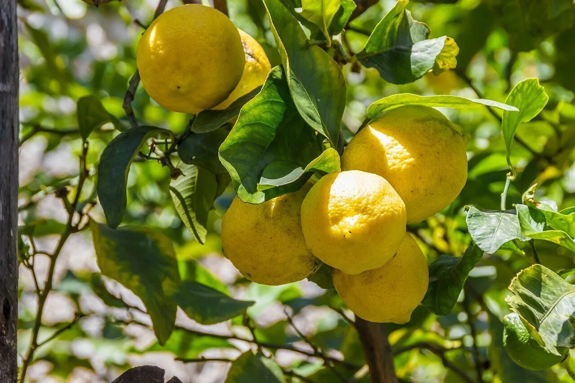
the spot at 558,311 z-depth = 22 inches
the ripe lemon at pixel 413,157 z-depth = 22 inches
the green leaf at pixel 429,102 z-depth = 22 inches
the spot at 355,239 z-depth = 20 inches
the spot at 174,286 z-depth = 29 inches
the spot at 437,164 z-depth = 22 inches
